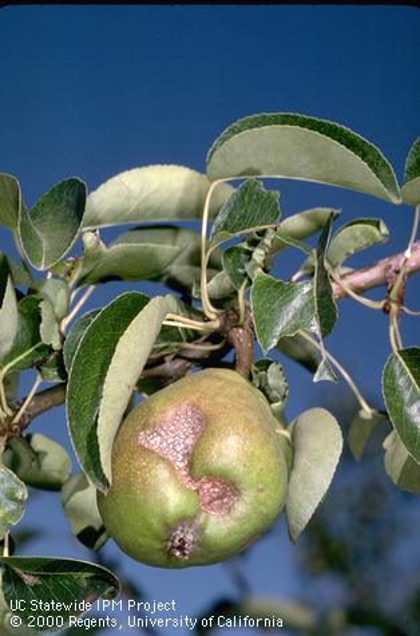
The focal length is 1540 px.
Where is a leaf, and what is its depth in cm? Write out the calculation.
Pixel: (109, 376)
Edges: (83, 469), (135, 292)
Span in pixels = sqrt((135 - 83)^2 + (469 - 292)^2) = 184 px
True span ≈ 5.9 cm
Depth = focal length * true span / span in pixels = 1540 * 5.9 / 184 = 49.4 cm
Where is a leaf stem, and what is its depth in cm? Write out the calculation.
Pixel: (205, 255)
Edges: (205, 313), (214, 181)
Span in pixels = sqrt((214 - 205)^2 + (313 - 181)^2) = 132 px
True span ≈ 4.7 cm
Depth = focal length * true span / span in pixels = 1540 * 4.7 / 132 = 54.8 cm
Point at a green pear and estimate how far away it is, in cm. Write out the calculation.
Pixel: (195, 473)
Edges: (139, 560), (252, 384)
Span in pixels = sqrt((252 - 139)^2 + (560 - 384)^2) = 209 px
True span ≈ 6.7 cm
Depth = focal length * true span / span in pixels = 1540 * 6.7 / 209 = 49.4 cm
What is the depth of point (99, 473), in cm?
49.0
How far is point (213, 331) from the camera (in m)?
0.552
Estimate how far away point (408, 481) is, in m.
0.576
